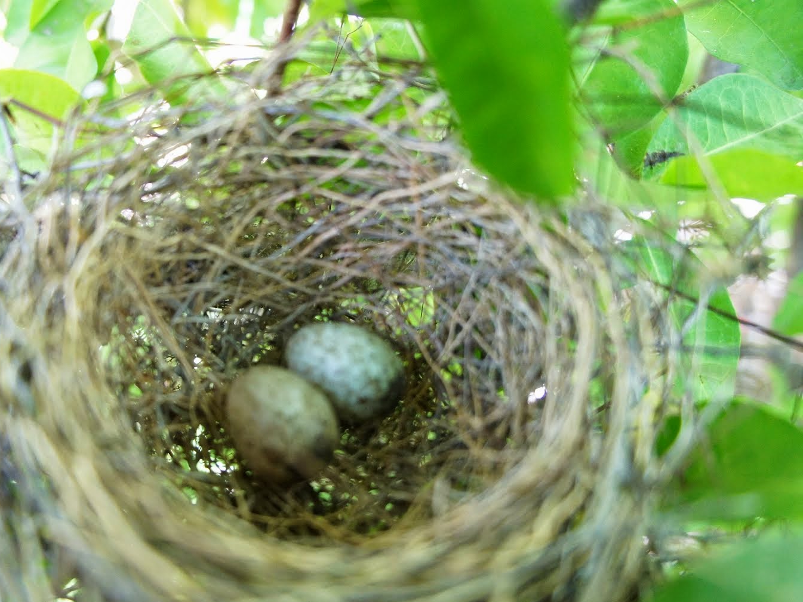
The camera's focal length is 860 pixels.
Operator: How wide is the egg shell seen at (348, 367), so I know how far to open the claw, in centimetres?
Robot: About 1.7 cm.
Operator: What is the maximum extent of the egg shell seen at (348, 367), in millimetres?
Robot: About 27 mm, I think.
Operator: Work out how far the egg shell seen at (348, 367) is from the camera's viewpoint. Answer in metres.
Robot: 0.184 m or so.
